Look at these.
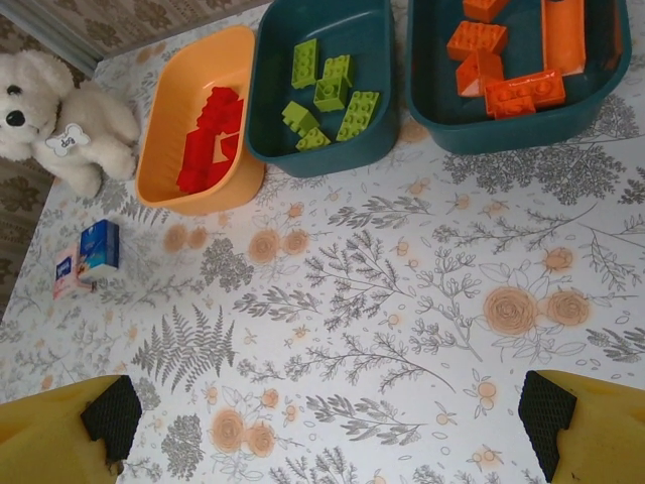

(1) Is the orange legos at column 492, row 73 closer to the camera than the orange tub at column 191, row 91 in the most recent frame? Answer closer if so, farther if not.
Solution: closer
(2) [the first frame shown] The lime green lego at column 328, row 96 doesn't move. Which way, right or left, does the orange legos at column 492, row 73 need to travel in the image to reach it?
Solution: left
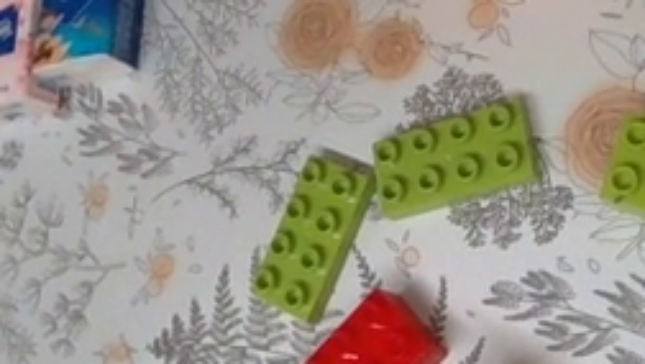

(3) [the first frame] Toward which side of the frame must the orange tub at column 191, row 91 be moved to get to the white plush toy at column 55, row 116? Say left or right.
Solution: left
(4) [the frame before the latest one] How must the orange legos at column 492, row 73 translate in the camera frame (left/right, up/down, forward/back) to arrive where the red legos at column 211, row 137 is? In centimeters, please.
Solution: 30.8 centimetres to the left, 2.0 centimetres down and 15.7 centimetres forward
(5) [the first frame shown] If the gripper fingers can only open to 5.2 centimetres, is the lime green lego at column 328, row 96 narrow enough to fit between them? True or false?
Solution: true
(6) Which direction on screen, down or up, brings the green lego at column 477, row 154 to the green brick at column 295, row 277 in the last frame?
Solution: down
